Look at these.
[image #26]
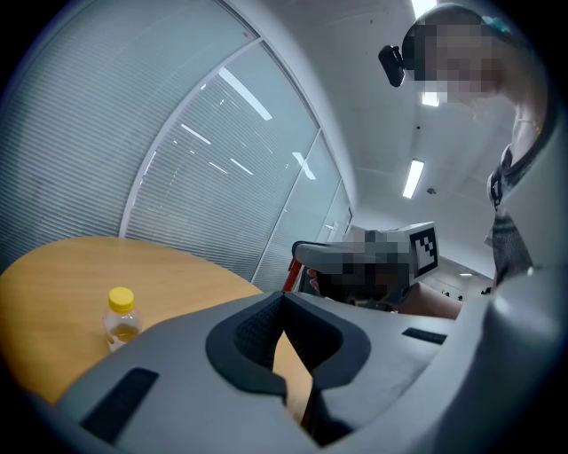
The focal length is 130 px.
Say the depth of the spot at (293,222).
1.56 metres.
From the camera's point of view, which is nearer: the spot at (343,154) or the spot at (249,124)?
The spot at (249,124).
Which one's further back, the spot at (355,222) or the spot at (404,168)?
The spot at (355,222).
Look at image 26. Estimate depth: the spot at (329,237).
2.63 metres.
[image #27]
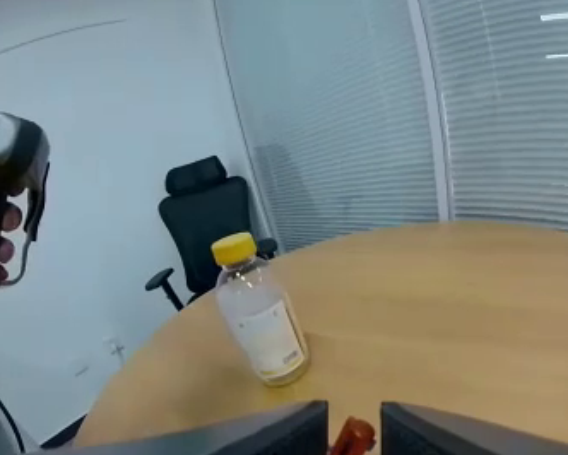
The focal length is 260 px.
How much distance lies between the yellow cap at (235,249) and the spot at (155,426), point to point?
0.27 metres.
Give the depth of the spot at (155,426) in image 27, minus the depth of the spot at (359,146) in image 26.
-2.14 metres.
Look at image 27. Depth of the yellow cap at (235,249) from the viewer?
0.24 metres.
